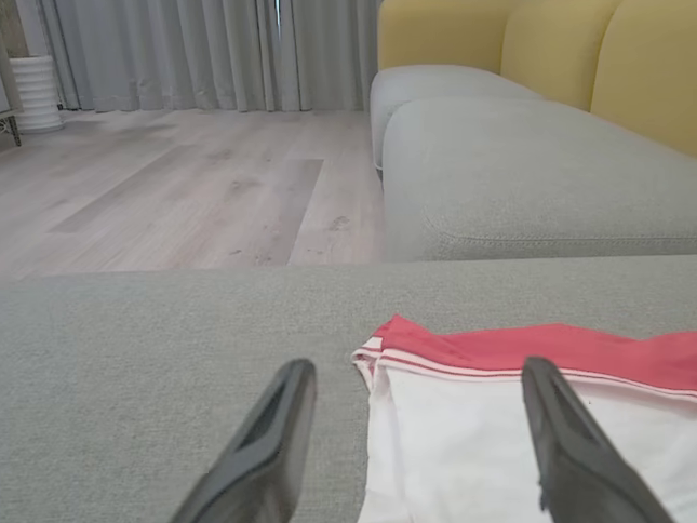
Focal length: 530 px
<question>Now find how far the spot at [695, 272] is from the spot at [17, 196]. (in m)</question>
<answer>roughly 2.141m</answer>
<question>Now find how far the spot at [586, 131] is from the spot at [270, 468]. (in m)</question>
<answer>roughly 1.102m</answer>
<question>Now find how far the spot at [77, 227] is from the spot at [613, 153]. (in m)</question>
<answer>roughly 1.498m</answer>
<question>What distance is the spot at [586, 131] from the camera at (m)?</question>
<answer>1.026m or so.</answer>
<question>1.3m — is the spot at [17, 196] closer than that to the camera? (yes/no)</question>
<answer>No.</answer>
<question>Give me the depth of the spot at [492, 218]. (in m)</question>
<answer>The spot at [492, 218] sits about 0.642m away.</answer>
